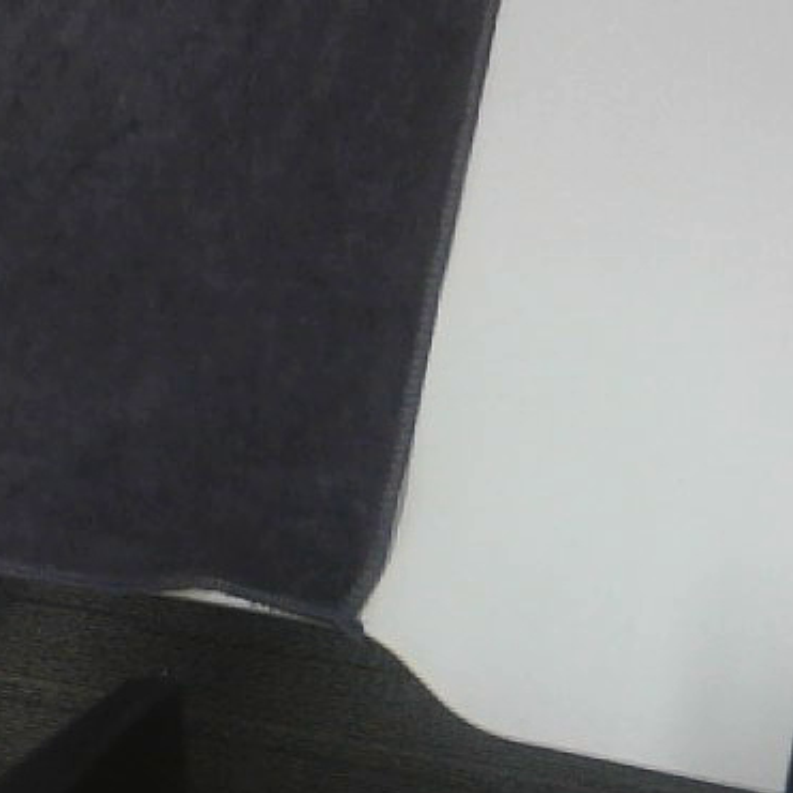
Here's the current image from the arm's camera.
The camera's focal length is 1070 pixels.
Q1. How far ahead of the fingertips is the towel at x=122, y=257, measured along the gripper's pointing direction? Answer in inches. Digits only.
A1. 11.6

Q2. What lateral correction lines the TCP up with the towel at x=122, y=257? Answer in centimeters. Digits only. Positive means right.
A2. -12.6

